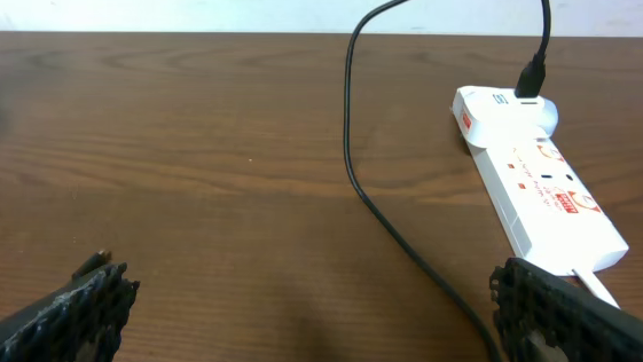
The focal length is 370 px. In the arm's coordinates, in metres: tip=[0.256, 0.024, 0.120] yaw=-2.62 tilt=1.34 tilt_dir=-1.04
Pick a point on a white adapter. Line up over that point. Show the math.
White adapter: pixel (565, 238)
Spot straight below the gripper: below the image
Offset right in the image ≈ 0.161 m
Offset up in the image ≈ 0.101 m
Image right, in the arm's axes = (cos(yaw), sin(yaw)) = (cos(-2.62), sin(-2.62)) = (-0.867, -0.498)
Image up, in the arm's axes = (-sin(yaw), cos(yaw)) = (0.498, -0.867)
Move = offset right × image right + offset up × image up = 0.161 × (-0.867, -0.498) + 0.101 × (0.498, -0.867) = (-0.089, -0.168) m
Goal = tip + move = (0.256, 0.024) + (-0.089, -0.168) = (0.167, -0.144) m
Length of the move = √((-0.089)² + (-0.168)²) = 0.190 m
Lined up before moving (within 0.02 m)? 0.190 ≥ 0.02, so no
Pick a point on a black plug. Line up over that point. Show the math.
Black plug: pixel (532, 77)
Spot straight below the gripper: below the image
Offset right in the image ≈ 0.177 m
Offset up in the image ≈ 0.217 m
Image right, in the arm's axes = (cos(yaw), sin(yaw)) = (cos(-2.62), sin(-2.62)) = (-0.867, -0.498)
Image up, in the arm's axes = (-sin(yaw), cos(yaw)) = (0.498, -0.867)
Move = offset right × image right + offset up × image up = 0.177 × (-0.867, -0.498) + 0.217 × (0.498, -0.867) = (-0.045, -0.276) m
Goal = tip + move = (0.256, 0.024) + (-0.045, -0.276) = (0.211, -0.252) m
Length of the move = √((-0.045)² + (-0.276)²) = 0.280 m
Lined up before moving (within 0.02 m)? 0.280 ≥ 0.02, so no
